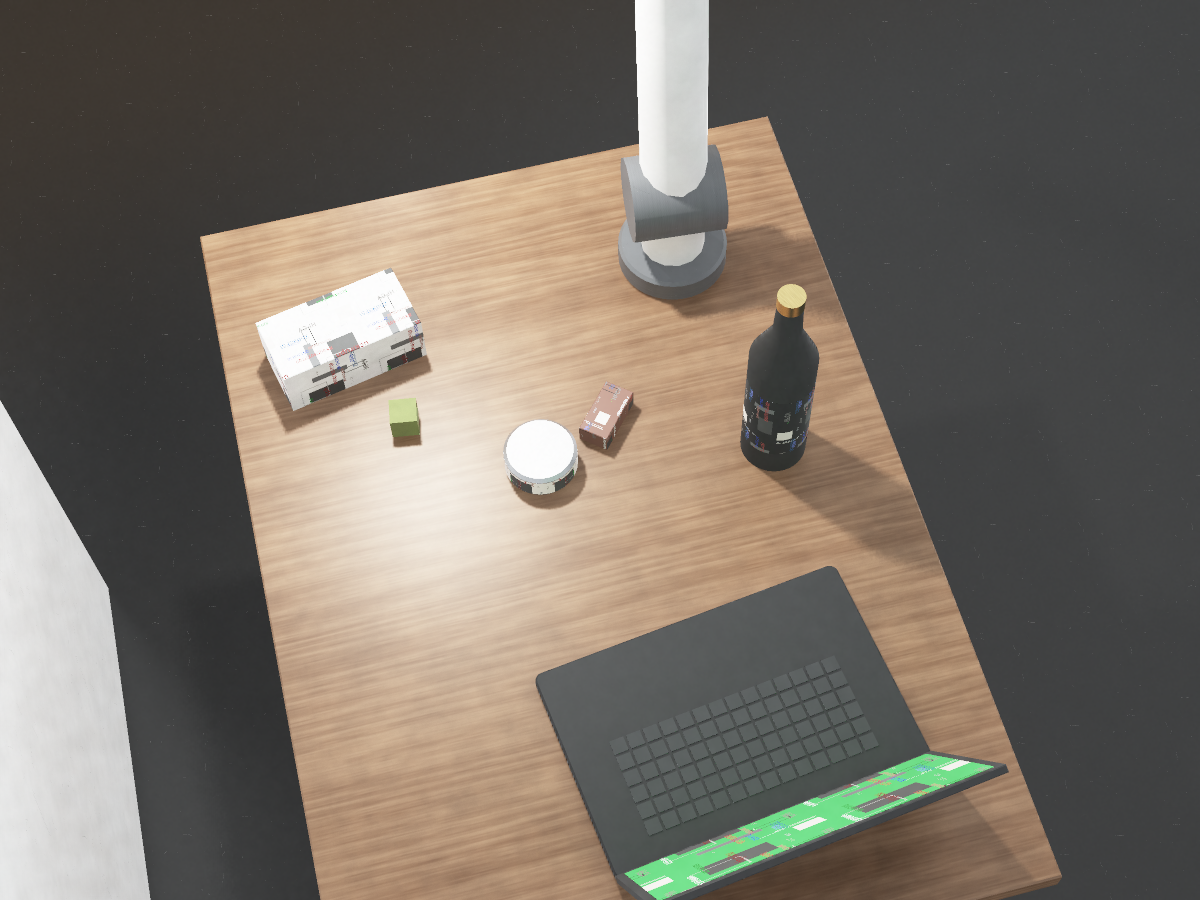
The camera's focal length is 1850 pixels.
pixel (254, 588) to the can at (540, 456) depth separation:
0.92 meters
pixel (1017, 161) to the box at (606, 415) depth separation:
1.30 meters
pixel (203, 319) to the block at (404, 417) depth separation:
1.16 meters
the bottle at (780, 387) range from camera:
1.98 meters
the can at (540, 456) / pixel (783, 689) distance:
0.38 meters
the bottle at (780, 387) → the block at (404, 417) length:
0.45 meters
pixel (783, 689) depth:
1.99 meters
